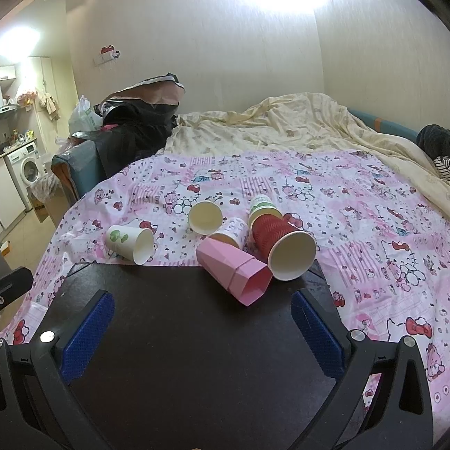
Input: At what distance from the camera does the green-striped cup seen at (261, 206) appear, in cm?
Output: about 41.6 cm
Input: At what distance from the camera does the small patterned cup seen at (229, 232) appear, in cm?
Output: about 35.9 cm
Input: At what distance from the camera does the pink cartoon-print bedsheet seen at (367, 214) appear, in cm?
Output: about 42.0 cm
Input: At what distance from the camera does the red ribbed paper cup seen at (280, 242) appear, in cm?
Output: about 29.6 cm
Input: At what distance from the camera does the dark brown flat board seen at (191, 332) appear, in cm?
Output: about 27.3 cm
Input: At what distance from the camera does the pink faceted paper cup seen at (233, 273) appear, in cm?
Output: about 28.6 cm
